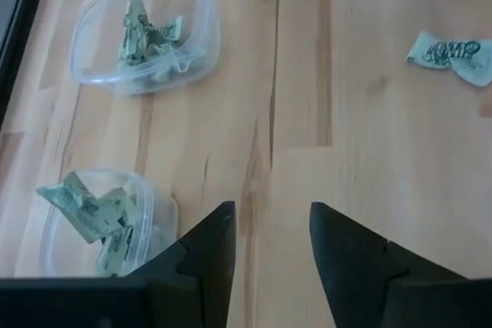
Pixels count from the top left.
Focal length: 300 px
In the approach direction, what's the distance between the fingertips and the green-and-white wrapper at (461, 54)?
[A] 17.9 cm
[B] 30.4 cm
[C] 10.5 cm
[C]
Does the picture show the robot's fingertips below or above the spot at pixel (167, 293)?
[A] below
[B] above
[B]
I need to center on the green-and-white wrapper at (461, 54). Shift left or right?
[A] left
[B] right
[B]
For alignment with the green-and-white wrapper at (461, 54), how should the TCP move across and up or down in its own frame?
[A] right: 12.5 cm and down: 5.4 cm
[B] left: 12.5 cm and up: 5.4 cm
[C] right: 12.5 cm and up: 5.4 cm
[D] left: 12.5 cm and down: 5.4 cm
[C]
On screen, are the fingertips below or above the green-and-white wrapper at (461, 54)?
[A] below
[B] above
[A]
